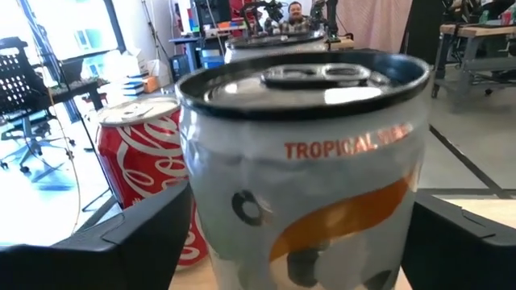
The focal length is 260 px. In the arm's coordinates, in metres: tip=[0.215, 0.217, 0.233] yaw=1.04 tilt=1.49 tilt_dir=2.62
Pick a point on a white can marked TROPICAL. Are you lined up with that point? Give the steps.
White can marked TROPICAL: at (302, 161)
Going straight down, the gripper lands at: (283, 192)
Gap right in the picture ≈ 0.002 m
Gap up in the picture ≈ -0.044 m (as if seen from straight overhead; perspective puts the point's pixel above the landing spot)
Picture right, in the arm's axes = (cos(yaw), sin(yaw)) = (cos(1.04), sin(1.04)) = (0.506, 0.862)
Picture up, in the arm's axes = (-sin(yaw), cos(yaw)) = (-0.862, 0.506)
Move = gap right · picture right + gap up · picture up = 0.002 · (0.506, 0.862) + (-0.044) · (-0.862, 0.506) = (0.039, -0.021) m
New position = tip + move = (0.215, 0.217) + (0.039, -0.021) = (0.254, 0.196) m
Distance to move = √(0.039² + (-0.021)²) = 0.044 m
Lined up (within 0.02 m)? 0.044 ≥ 0.02, so no
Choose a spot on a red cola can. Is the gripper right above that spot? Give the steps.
Red cola can: at (149, 168)
Going straight down, the gripper lands at: (283, 192)
Gap right in the picture ≈ -0.075 m
Gap up in the picture ≈ 0.042 m
Picture right, in the arm's axes = (cos(yaw), sin(yaw)) = (cos(1.04), sin(1.04)) = (0.506, 0.862)
Picture up, in the arm's axes = (-sin(yaw), cos(yaw)) = (-0.862, 0.506)
Move = gap right · picture right + gap up · picture up = -0.075 · (0.506, 0.862) + 0.042 · (-0.862, 0.506) = (-0.074, -0.043) m
New position = tip + move = (0.215, 0.217) + (-0.074, -0.043) = (0.141, 0.174) m
Distance to move = √((-0.074)² + (-0.043)²) = 0.086 m
Lined up (within 0.02 m)? 0.086 ≥ 0.02, so no
